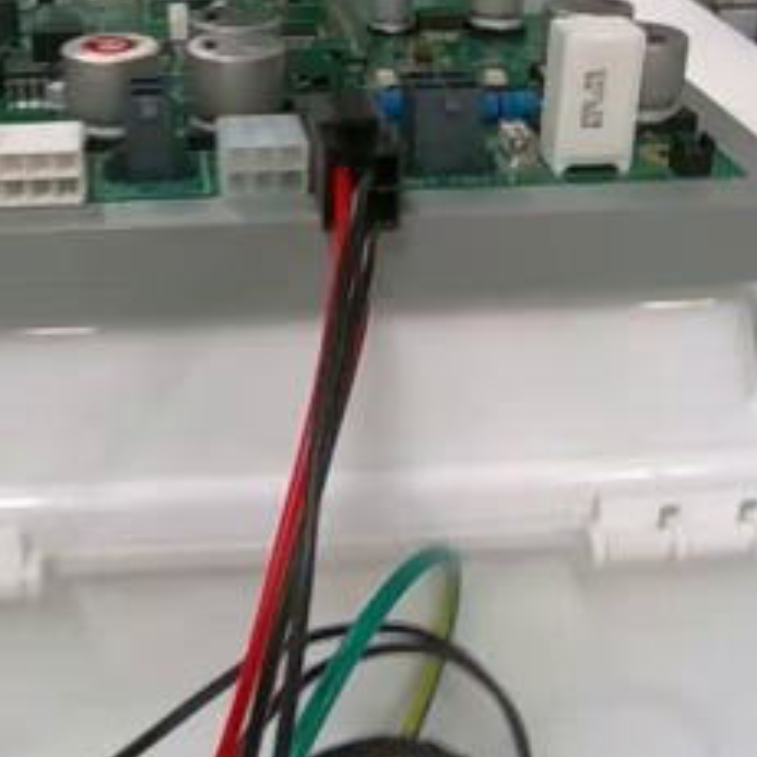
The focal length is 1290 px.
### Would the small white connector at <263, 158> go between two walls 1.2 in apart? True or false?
true

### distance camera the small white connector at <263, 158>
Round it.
22 cm

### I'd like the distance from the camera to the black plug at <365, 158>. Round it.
21 cm

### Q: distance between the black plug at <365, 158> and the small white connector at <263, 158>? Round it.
2 cm

